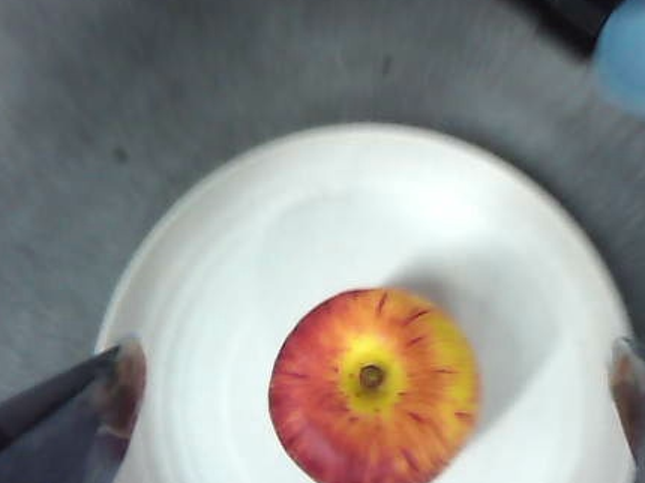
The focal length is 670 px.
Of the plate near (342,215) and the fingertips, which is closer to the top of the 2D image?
The plate near (342,215).
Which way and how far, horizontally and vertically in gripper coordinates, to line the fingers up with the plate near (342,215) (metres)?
Left: 0.016 m and down: 0.024 m.
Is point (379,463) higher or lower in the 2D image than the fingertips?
Lower.
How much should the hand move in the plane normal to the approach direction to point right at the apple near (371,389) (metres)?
Left: 0.003 m and down: 0.047 m.
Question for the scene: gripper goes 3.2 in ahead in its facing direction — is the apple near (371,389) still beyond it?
No.
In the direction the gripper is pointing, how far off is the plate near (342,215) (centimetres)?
14.7 cm.
